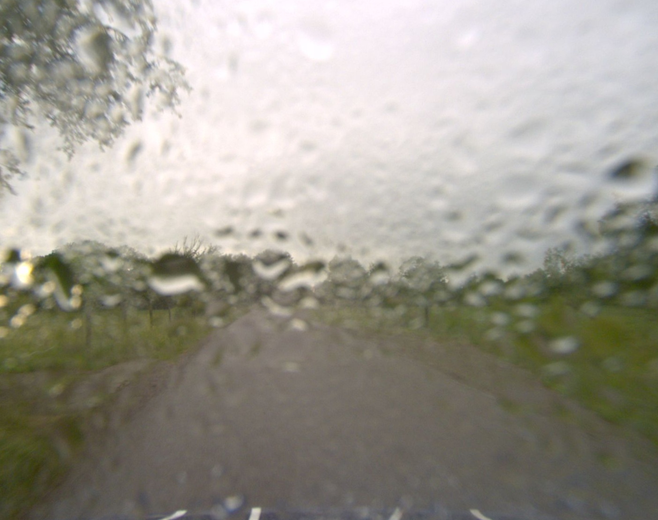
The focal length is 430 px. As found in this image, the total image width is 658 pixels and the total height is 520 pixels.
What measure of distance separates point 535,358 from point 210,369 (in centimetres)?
649

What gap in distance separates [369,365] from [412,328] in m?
7.29

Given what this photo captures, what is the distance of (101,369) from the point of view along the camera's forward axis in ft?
27.5

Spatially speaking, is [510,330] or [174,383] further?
[510,330]

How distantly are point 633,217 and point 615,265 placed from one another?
22.1ft

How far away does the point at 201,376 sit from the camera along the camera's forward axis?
25.7ft

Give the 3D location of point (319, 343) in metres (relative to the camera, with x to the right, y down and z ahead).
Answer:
(-0.40, 2.53, 12.79)

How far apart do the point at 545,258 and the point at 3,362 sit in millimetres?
86057

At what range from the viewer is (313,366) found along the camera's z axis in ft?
29.2

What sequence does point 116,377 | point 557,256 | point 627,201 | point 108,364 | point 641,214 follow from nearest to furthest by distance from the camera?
1. point 116,377
2. point 108,364
3. point 641,214
4. point 627,201
5. point 557,256

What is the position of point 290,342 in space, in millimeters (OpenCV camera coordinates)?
(-1294, 2539, 12837)

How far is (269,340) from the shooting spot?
13.5 meters

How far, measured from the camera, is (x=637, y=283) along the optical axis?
213 feet

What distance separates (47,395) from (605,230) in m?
73.9

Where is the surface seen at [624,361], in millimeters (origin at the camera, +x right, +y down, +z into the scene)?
(4322, 1567, 7195)

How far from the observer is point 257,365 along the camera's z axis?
347 inches

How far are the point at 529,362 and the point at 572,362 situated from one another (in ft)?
3.49

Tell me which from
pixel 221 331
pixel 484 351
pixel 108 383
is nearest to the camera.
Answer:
pixel 108 383

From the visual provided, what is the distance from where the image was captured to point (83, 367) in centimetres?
844

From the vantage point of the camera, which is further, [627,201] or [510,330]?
[627,201]

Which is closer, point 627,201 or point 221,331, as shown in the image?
point 221,331

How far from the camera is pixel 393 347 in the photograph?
12.8m

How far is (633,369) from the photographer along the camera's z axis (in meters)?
6.97
